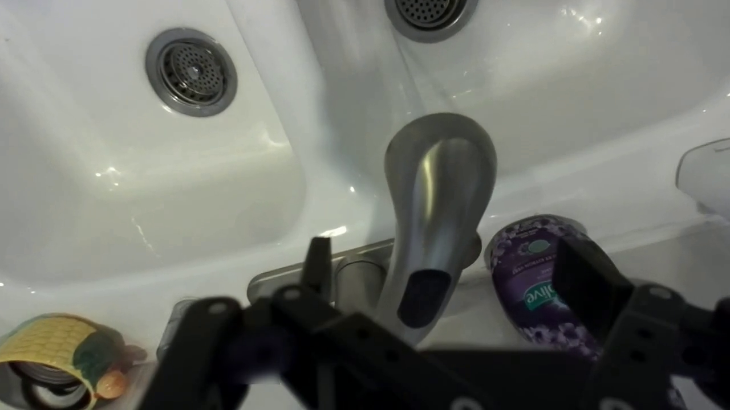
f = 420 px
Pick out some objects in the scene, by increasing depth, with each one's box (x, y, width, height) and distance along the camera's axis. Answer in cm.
- white plastic object: [676, 138, 54, 82]; 37.9 cm
- purple soap bottle: [485, 215, 116, 144]; 39.4 cm
- yellow ceramic holder: [0, 314, 144, 96]; 46.6 cm
- metal sink drain: [146, 28, 91, 89]; 54.3 cm
- white double sink: [0, 0, 730, 350]; 59.1 cm

